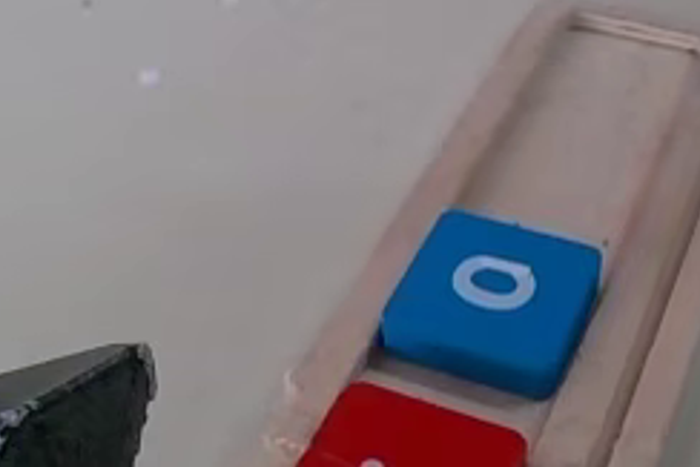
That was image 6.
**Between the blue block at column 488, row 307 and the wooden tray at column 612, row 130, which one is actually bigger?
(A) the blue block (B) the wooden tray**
B

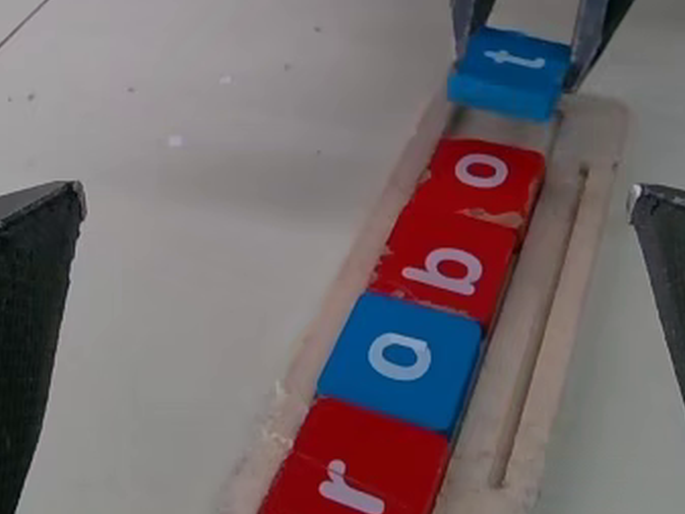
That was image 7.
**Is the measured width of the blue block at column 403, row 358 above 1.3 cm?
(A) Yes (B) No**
A

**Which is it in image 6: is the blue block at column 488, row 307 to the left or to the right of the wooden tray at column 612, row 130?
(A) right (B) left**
B

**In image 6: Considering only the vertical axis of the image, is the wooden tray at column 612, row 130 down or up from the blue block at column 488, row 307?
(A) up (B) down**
A

